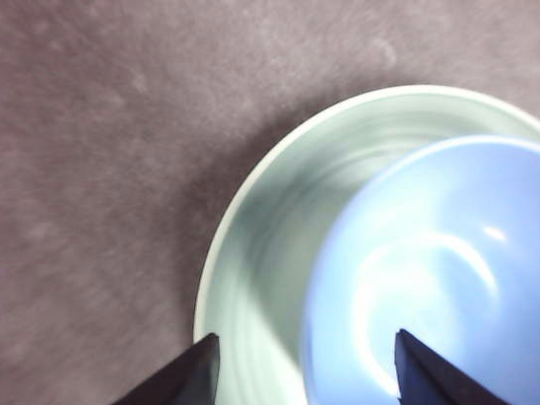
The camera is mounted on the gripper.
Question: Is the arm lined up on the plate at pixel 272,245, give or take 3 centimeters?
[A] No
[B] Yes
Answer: B

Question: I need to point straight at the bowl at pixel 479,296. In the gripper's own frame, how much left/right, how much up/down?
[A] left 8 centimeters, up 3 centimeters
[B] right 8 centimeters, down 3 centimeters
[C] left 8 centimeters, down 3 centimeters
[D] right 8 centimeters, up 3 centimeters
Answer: B

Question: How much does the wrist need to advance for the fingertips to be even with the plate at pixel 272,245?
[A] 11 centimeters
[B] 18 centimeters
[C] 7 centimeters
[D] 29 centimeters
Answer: C

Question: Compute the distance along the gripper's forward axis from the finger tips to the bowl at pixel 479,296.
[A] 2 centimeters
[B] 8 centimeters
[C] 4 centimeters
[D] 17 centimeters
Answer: B

